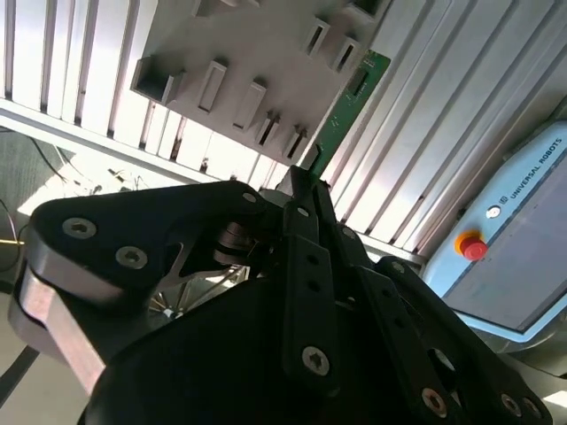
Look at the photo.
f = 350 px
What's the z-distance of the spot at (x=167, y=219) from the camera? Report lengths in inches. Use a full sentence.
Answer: The spot at (x=167, y=219) has a depth from the camera of 3.5in.
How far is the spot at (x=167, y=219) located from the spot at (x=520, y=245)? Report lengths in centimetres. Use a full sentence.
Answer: As the crow flies, the spot at (x=167, y=219) to the spot at (x=520, y=245) is 50.2cm.
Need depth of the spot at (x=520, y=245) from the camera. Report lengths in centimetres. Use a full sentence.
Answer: The spot at (x=520, y=245) sits 45.5cm from the camera.
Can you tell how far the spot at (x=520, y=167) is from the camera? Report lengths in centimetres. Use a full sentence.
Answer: The camera is separated from the spot at (x=520, y=167) by 39.6cm.
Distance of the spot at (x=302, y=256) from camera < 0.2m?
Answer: Yes
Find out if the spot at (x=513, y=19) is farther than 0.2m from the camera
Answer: Yes
